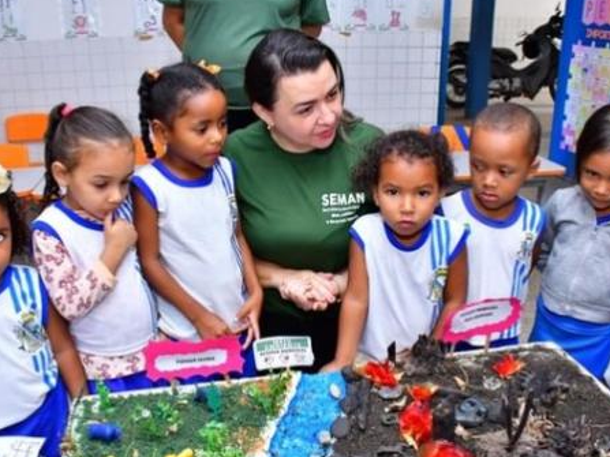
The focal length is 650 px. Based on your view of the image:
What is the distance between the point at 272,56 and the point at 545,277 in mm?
1123

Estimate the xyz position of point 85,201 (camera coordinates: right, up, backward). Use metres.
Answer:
(-0.58, 0.07, -1.73)

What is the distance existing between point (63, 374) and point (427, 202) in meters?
1.12

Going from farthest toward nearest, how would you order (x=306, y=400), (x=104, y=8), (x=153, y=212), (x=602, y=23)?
(x=104, y=8)
(x=602, y=23)
(x=153, y=212)
(x=306, y=400)

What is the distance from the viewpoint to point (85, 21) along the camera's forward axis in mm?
4702

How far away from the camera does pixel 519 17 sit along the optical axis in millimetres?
10492

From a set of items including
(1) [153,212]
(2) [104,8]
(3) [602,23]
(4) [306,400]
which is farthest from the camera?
(2) [104,8]

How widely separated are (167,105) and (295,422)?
0.95 meters

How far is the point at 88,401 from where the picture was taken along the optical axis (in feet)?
4.92

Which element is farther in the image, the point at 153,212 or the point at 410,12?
the point at 410,12

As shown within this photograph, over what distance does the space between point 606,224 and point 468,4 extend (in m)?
9.32

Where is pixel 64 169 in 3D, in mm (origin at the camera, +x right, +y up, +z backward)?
(-642, 157, -1740)

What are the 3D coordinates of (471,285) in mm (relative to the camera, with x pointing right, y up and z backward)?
(517, -178, -2034)

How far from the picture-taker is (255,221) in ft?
6.72

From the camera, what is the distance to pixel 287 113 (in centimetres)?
189

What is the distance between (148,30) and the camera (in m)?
4.77

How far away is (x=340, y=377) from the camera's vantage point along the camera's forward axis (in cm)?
157

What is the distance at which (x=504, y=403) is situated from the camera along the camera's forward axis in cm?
134

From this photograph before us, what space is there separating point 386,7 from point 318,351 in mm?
3423

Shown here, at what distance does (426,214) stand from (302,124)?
1.44ft

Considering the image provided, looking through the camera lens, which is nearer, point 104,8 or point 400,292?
point 400,292

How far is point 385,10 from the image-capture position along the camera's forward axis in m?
4.85

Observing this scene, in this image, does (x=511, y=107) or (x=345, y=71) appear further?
(x=345, y=71)
